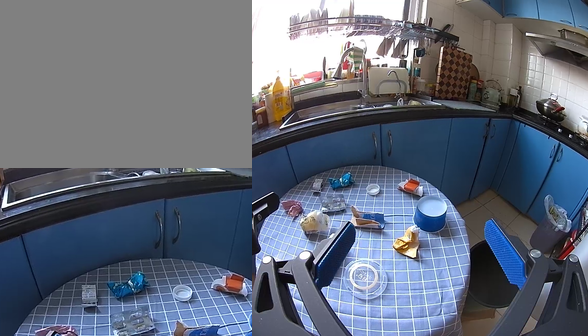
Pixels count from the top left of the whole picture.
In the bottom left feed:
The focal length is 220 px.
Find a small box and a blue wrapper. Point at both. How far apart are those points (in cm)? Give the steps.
Small box: pixel (87, 296), depth ≈ 42.0 cm
Blue wrapper: pixel (129, 284), depth ≈ 43.8 cm
Offset across the image ≈ 8.4 cm
Depth offset = 43.8 − 42.0 = 1.8 cm
Straight-line distance = √(offset across the image² + depth offset²) = √(8.4² + 1.8²) = 8.6 cm
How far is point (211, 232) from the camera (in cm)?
73.3
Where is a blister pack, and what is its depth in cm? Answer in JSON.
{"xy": [132, 322], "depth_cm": 38.1}
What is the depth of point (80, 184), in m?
0.77
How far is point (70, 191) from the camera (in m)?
0.46
